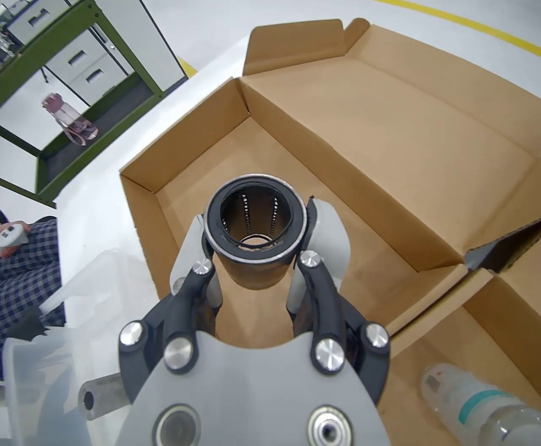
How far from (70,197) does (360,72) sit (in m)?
0.60

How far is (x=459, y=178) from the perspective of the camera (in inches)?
5.99

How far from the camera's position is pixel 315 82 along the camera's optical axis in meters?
0.25

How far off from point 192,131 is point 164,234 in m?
0.15

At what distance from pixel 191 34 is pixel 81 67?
1282mm

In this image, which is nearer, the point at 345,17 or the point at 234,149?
the point at 234,149

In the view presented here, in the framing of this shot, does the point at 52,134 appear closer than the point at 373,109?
No

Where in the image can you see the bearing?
(258,265)

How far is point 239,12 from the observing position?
191.2cm

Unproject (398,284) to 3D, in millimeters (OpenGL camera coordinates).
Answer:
(127, -63, -181)

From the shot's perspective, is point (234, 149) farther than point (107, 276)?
Yes

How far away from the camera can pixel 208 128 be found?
0.30 metres

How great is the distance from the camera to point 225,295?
9.15 inches

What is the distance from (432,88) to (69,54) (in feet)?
6.41

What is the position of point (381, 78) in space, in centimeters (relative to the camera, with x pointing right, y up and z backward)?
(17.2, 19.5, -27.3)

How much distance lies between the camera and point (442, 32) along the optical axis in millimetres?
1024

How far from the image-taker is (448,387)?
116 millimetres

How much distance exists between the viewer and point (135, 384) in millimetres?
58
